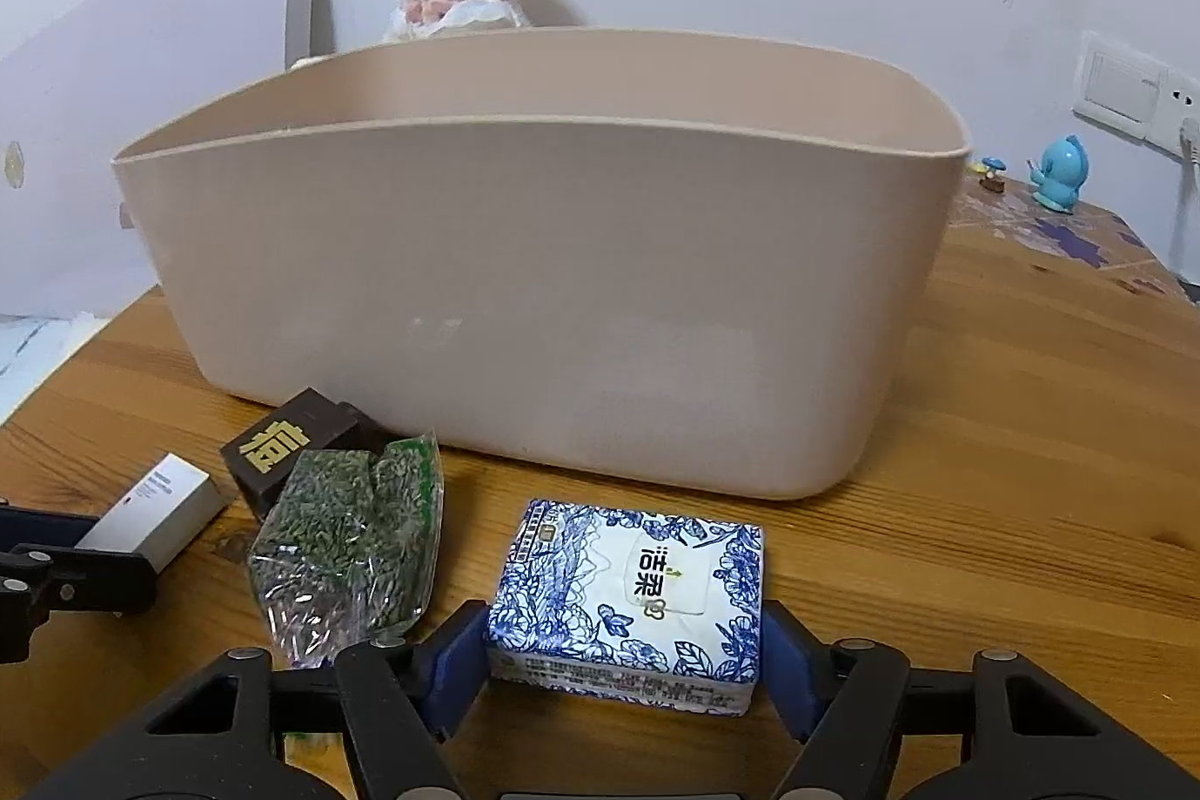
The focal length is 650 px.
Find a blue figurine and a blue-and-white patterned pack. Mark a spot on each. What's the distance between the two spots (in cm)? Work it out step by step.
Blue figurine: pixel (1061, 173), depth ≈ 42.8 cm
Blue-and-white patterned pack: pixel (635, 606), depth ≈ 13.2 cm
Difference across the image ≈ 46.8 cm
Depth difference = 42.8 - 13.2 = 29.6 cm
Total distance = √(difference across the image² + depth difference²) = √(46.8² + 29.6²) = 55.4 cm
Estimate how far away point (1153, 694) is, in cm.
14.5
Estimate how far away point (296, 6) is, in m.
0.498
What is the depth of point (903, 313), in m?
0.150
